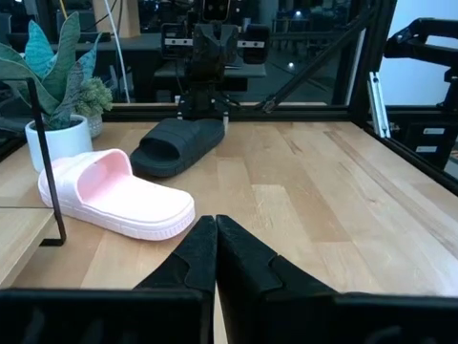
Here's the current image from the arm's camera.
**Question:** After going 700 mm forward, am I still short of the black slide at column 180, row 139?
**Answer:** no

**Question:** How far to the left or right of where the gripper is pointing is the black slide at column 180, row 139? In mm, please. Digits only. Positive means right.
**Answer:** -21

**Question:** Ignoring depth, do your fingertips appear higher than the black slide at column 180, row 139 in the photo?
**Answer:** no

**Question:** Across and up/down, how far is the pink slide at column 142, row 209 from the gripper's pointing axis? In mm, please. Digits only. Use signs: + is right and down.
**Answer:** (-62, 105)

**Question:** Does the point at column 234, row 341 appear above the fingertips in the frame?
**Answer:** no

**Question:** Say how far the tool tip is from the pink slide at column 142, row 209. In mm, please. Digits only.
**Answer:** 258

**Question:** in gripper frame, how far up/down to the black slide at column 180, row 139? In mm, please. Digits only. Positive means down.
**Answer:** 60

